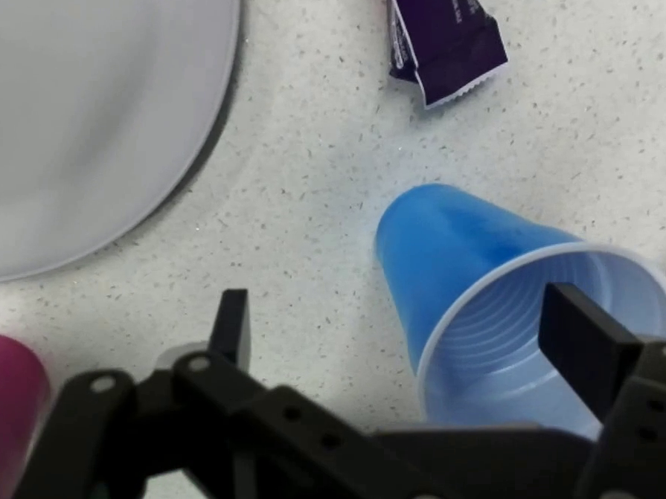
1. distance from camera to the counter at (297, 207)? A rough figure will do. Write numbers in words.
Twenty-seven centimetres
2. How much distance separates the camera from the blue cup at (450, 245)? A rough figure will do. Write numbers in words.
Twenty-one centimetres
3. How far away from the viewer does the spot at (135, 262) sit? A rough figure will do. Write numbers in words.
Twenty-seven centimetres
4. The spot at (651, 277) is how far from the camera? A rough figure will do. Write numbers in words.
Eighteen centimetres
